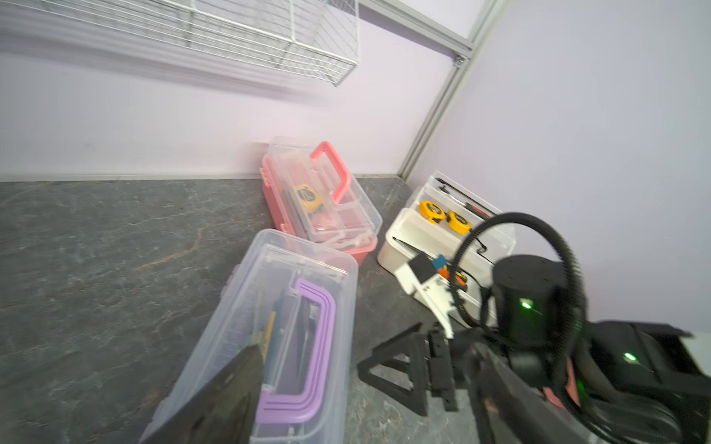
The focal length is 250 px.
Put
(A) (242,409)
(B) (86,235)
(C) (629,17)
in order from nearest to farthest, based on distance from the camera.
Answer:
(A) (242,409) → (B) (86,235) → (C) (629,17)

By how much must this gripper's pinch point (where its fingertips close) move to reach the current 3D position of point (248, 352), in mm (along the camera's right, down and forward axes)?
(-38, -7, -8)

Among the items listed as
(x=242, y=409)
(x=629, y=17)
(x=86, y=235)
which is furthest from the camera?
(x=629, y=17)

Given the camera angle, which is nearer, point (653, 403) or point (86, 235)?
point (653, 403)

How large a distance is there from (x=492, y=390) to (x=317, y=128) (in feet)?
2.073

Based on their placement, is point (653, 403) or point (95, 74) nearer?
point (653, 403)

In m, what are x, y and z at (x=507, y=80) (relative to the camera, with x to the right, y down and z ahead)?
(0.389, -0.339, 0.651)

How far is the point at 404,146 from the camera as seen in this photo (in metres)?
0.848

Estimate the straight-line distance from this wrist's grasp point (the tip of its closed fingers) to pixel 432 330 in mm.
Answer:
203

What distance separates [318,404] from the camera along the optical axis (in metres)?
0.233

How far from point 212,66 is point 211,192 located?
0.218m

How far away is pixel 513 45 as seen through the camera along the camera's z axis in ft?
2.074

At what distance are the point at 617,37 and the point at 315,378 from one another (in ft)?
2.584

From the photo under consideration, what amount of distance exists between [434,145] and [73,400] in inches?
34.89

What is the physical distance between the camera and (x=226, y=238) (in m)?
0.446

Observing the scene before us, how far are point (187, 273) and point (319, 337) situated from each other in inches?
9.61

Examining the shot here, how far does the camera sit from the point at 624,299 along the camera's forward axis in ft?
1.698

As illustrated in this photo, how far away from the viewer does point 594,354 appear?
0.690 feet

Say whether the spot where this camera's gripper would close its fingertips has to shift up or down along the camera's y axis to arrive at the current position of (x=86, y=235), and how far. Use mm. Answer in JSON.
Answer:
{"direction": "up", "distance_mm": 27}

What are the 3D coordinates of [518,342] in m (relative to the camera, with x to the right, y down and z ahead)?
(0.147, 0.105, 0.228)

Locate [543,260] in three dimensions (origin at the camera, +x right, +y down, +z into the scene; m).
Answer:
(0.166, 0.035, 0.224)

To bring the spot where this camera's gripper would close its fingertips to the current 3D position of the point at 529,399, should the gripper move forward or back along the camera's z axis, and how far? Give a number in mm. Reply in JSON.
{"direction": "back", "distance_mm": 29}

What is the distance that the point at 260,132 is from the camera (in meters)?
0.562

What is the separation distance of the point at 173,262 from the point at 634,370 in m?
0.532

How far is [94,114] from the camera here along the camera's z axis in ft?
1.317

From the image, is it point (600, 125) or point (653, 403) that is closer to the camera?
point (653, 403)

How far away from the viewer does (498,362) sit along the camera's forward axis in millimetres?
82
